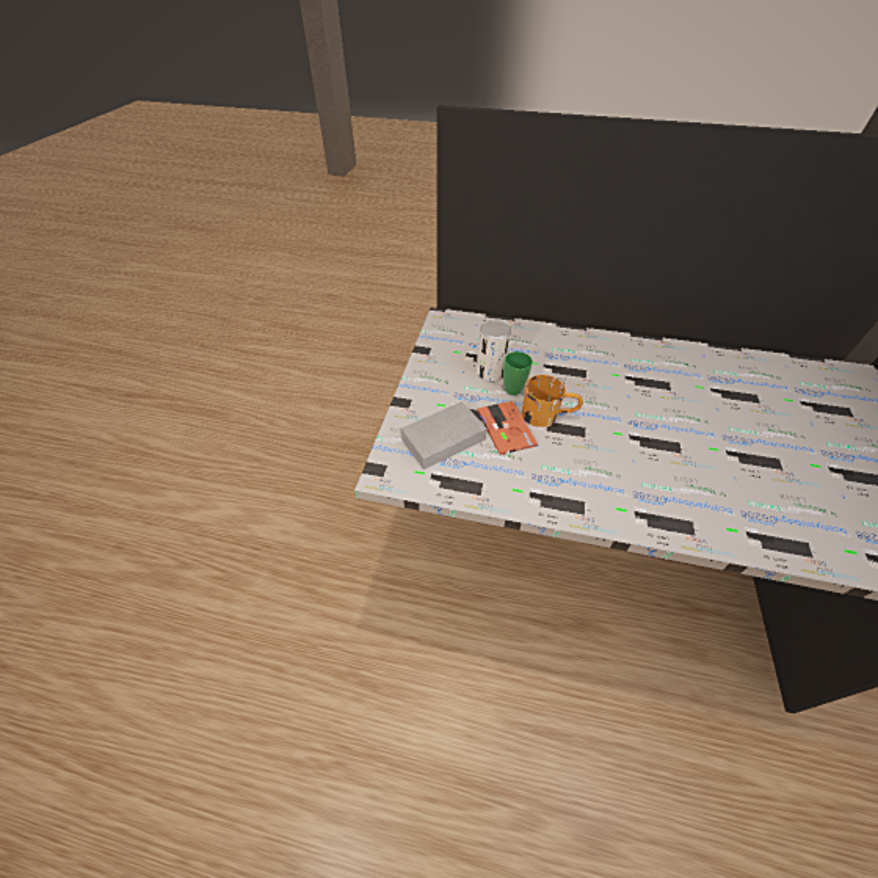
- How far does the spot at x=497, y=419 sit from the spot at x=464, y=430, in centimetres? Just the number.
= 9.3
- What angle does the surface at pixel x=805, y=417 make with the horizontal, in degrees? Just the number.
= 0
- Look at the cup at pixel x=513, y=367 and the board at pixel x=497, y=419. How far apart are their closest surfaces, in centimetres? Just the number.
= 2.2
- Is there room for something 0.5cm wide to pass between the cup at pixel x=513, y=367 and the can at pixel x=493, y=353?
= Yes.
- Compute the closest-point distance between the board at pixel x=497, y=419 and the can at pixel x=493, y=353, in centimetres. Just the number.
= 7.3
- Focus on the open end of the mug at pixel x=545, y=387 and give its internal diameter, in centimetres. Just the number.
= 7.6
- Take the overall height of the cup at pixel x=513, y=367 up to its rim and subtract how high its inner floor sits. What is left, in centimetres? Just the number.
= 8.2
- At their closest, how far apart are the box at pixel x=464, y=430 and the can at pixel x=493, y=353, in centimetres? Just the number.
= 11.4
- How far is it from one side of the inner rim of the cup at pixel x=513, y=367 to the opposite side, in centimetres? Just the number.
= 5.5
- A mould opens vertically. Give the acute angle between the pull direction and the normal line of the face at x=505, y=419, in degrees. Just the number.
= 1
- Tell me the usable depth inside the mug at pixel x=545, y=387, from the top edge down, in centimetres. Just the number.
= 7.3
